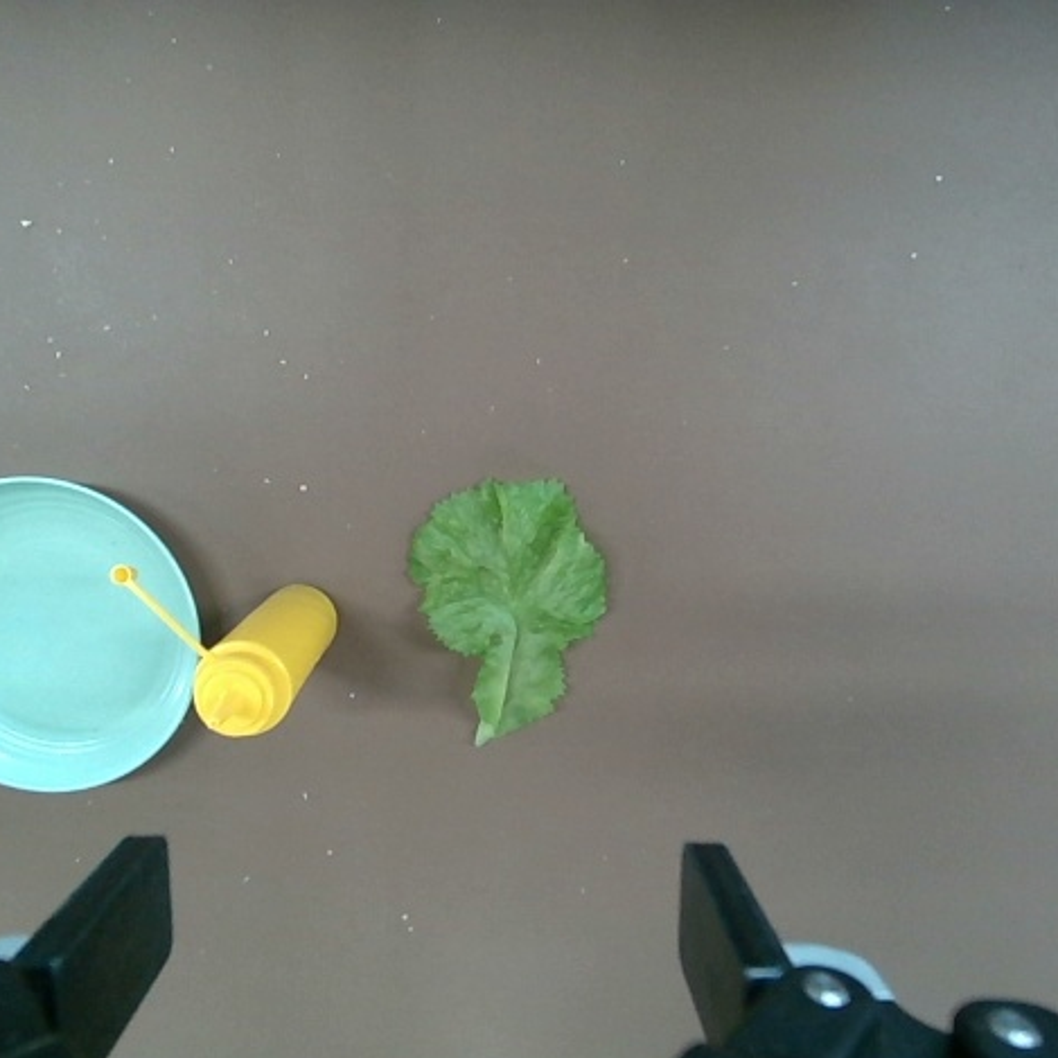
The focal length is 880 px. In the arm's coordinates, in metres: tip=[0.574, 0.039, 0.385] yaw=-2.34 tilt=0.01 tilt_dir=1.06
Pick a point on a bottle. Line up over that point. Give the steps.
Bottle: pixel (251, 675)
Spot straight below the gripper: (475, 569)
Gap right in the image ≈ -0.102 m
Gap up in the image ≈ -0.029 m
Image right, in the arm's axes = (cos(yaw), sin(yaw)) = (cos(-2.34), sin(-2.34)) = (-0.696, -0.718)
Image up, in the arm's axes = (-sin(yaw), cos(yaw)) = (0.718, -0.696)
Move = gap right × image right + gap up × image up = -0.102 × (-0.696, -0.718) + (-0.029) × (0.718, -0.696) = (0.050, 0.093) m
Goal = tip + move = (0.574, 0.039) + (0.050, 0.093) = (0.624, 0.132) m
Distance to move = √(0.050² + 0.093²) = 0.106 m
Already lined up (within 0.02 m)? 0.106 ≥ 0.02, so no
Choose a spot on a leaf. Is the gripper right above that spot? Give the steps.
Leaf: pixel (508, 569)
Spot straight below the gripper: (475, 569)
Gap right in the image ≈ 0.020 m
Gap up in the image ≈ 0.000 m
Image right, in the arm's axes = (cos(yaw), sin(yaw)) = (cos(-2.34), sin(-2.34)) = (-0.696, -0.718)
Image up, in the arm's axes = (-sin(yaw), cos(yaw)) = (0.718, -0.696)
Move = gap right × image right + gap up × image up = 0.020 × (-0.696, -0.718) + 0.000 × (0.718, -0.696) = (-0.014, -0.014) m
Goal = tip + move = (0.574, 0.039) + (-0.014, -0.014) = (0.560, 0.025) m
Distance to move = √((-0.014)² + (-0.014)²) = 0.01980 m
Lined up (within 0.02 m)? 0.01980 < 0.02, so yes
